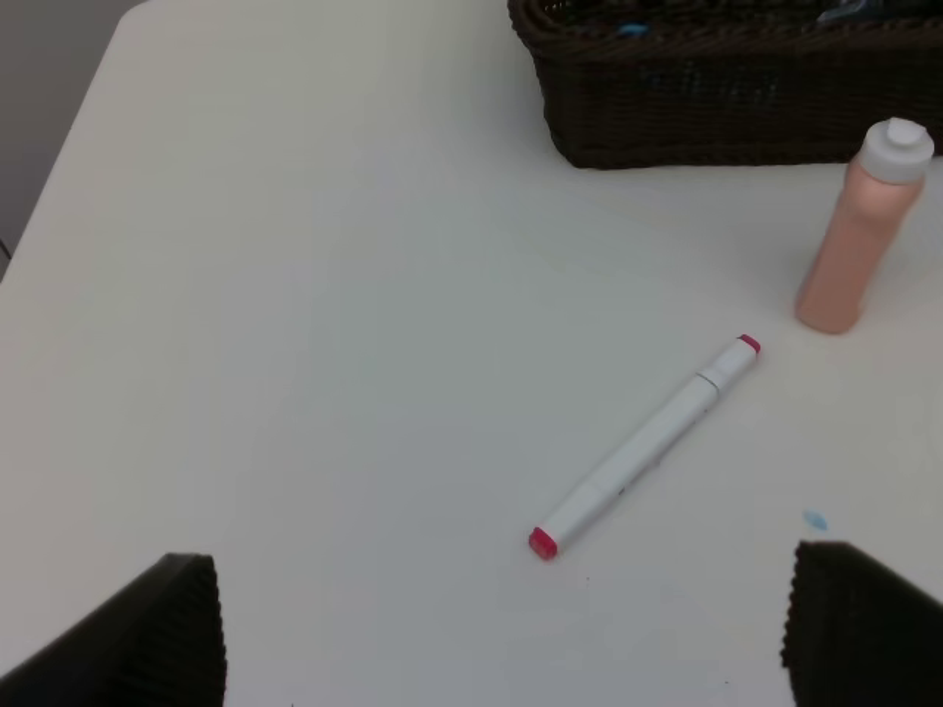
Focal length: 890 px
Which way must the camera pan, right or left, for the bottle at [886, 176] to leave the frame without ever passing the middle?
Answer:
left
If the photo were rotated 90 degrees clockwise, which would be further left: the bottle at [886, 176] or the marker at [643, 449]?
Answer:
the marker
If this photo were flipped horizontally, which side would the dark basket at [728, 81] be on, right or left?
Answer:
left
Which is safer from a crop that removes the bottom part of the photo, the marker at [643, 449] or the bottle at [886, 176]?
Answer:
the bottle
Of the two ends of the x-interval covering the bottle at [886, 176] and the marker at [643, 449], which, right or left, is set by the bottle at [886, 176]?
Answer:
right
